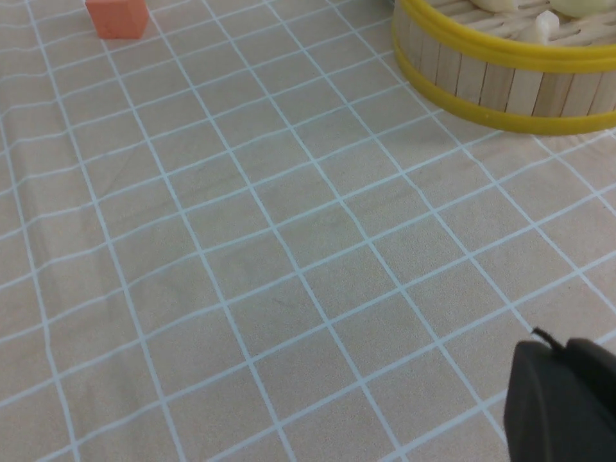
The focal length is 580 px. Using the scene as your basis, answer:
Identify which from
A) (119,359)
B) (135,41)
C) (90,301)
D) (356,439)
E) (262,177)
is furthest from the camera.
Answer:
(135,41)

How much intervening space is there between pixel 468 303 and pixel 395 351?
0.170 ft

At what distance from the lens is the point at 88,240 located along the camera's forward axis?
0.378m

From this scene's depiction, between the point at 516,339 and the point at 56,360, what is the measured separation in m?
0.253

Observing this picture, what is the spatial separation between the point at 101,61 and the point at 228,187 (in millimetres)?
187

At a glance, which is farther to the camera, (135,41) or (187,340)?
(135,41)

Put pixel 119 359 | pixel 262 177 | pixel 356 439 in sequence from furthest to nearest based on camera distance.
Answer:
pixel 262 177, pixel 119 359, pixel 356 439

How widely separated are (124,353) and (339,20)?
0.331 m

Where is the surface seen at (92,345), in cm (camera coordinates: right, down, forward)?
(-12.1, 6.4, 33.1)

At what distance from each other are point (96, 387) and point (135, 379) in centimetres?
2.1

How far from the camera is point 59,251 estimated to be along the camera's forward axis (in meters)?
0.372

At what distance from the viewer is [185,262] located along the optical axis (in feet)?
1.181

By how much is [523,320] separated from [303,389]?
12.7 centimetres

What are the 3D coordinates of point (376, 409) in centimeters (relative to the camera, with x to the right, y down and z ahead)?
(3.5, 9.2, 29.5)

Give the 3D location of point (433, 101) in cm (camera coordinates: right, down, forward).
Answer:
(9.3, -9.6, 42.8)

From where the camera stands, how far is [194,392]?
12.17 inches

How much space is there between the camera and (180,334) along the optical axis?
13.00 inches

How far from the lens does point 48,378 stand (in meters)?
0.321

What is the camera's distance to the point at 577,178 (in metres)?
0.373

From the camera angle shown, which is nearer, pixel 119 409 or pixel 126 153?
pixel 119 409

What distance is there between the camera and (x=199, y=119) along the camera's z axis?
44.0 centimetres

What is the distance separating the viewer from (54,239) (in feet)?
1.242

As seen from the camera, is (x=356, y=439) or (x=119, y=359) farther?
(x=119, y=359)
